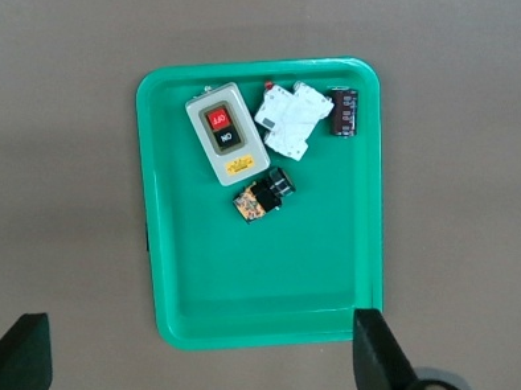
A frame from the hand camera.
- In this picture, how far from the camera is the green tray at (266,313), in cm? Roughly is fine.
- 62 cm
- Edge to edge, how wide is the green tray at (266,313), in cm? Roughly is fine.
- 27 cm
